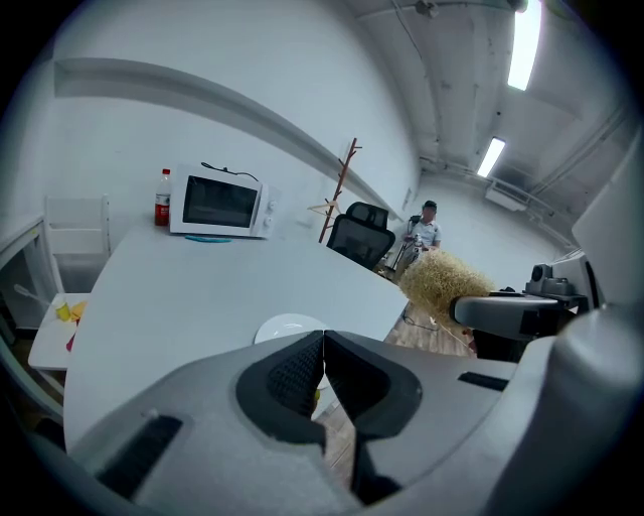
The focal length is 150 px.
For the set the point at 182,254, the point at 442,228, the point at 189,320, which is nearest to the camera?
the point at 189,320

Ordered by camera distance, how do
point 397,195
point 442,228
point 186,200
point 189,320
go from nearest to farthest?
point 189,320 < point 186,200 < point 397,195 < point 442,228

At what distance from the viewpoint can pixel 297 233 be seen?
57.11 inches

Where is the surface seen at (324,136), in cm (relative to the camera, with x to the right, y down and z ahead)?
(2.6, -97.5, 104.3)

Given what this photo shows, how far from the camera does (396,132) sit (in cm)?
173.3

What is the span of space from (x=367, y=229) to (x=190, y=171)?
3.572ft

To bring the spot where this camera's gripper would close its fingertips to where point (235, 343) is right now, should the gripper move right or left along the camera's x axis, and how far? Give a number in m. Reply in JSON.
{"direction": "left", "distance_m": 0.138}

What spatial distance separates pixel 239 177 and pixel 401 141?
105.11 inches

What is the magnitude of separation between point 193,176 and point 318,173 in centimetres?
114.2

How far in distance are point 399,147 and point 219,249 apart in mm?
2800

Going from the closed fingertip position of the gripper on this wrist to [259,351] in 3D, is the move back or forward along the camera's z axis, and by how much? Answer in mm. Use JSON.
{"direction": "back", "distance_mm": 40}

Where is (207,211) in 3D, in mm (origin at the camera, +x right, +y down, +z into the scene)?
(-415, -167, 468)

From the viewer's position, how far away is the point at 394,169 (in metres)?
2.131

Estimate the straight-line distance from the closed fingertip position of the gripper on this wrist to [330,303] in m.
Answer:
0.288

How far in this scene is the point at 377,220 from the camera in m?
1.094

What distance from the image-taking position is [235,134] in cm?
72.7

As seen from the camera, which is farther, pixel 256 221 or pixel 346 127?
pixel 346 127

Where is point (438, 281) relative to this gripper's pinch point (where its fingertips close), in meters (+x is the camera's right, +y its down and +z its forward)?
(0.097, -0.031, 0.006)

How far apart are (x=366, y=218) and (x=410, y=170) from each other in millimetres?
2563

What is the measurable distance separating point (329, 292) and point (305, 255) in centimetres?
28.9

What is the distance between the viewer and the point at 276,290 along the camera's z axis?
36.4 cm

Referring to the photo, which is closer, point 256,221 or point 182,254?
point 182,254

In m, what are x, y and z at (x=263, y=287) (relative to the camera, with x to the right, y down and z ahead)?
(-0.143, 0.076, 0.356)

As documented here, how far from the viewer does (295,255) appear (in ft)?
2.119

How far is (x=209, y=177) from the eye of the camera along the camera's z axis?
0.424 metres

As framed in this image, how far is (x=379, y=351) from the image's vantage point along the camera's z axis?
0.070 metres

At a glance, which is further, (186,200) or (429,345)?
(429,345)
